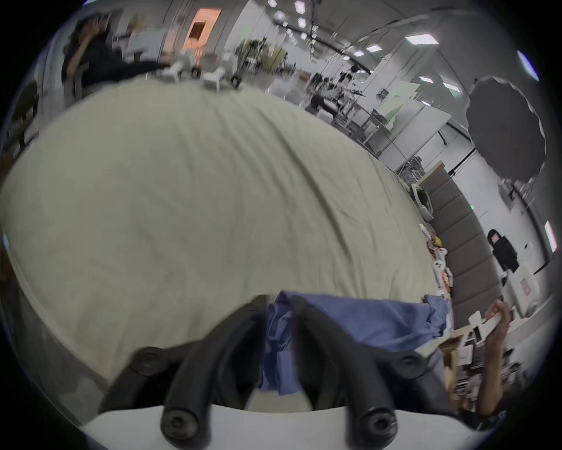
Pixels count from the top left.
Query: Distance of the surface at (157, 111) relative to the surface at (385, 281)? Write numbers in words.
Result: sixty-seven centimetres
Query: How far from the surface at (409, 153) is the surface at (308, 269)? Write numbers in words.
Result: three hundred nineteen centimetres
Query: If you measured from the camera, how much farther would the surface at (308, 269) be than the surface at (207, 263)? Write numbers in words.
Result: six centimetres
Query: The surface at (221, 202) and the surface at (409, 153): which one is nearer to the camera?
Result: the surface at (221, 202)
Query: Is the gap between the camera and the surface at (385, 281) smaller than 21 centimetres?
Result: no
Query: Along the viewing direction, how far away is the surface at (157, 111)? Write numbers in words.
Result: twenty-seven centimetres
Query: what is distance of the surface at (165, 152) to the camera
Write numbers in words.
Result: twenty-two centimetres
